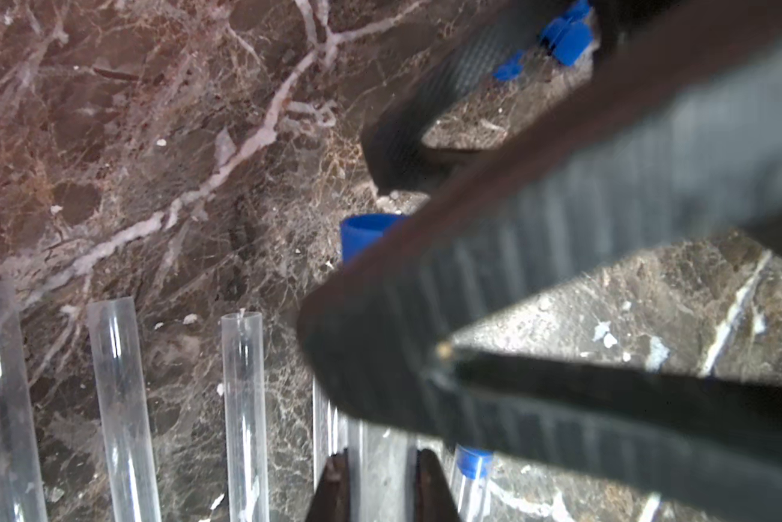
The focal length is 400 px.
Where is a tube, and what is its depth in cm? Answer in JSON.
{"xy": [112, 322], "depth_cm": 15.5}
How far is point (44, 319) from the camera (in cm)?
15.5
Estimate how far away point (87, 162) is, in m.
0.158
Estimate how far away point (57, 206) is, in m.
0.156
